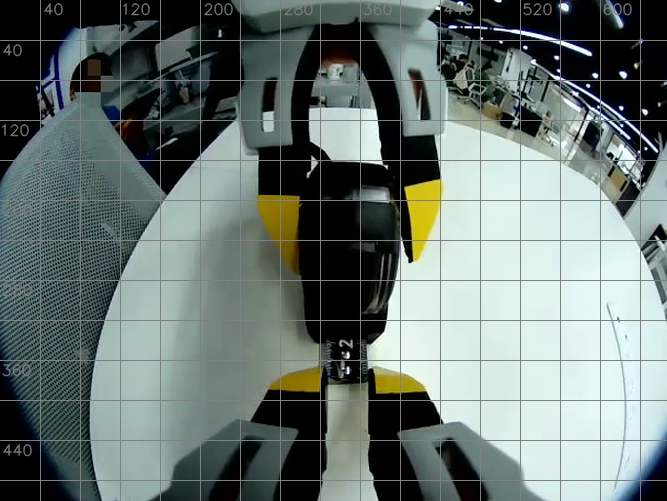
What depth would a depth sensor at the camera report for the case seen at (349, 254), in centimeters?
9.3 centimetres
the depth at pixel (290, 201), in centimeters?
10.7 centimetres
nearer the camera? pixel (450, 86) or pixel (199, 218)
pixel (199, 218)
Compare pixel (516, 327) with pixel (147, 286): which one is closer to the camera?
pixel (516, 327)
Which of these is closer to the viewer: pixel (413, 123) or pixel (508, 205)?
pixel (413, 123)
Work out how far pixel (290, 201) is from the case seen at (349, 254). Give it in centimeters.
3.9 centimetres
